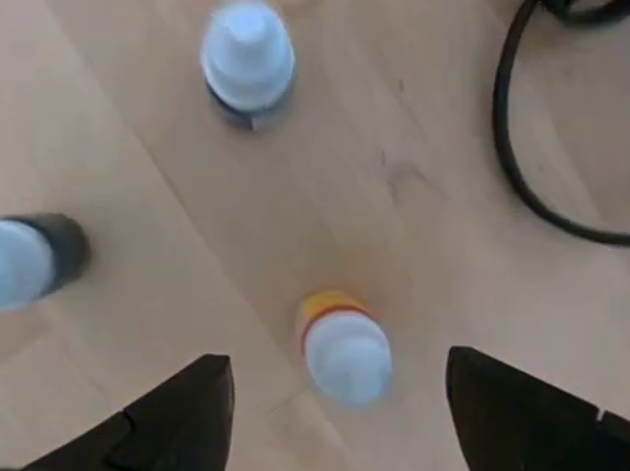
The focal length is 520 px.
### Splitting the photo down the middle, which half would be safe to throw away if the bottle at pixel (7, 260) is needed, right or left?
right

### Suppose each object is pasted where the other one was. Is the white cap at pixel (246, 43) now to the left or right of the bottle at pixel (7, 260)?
left

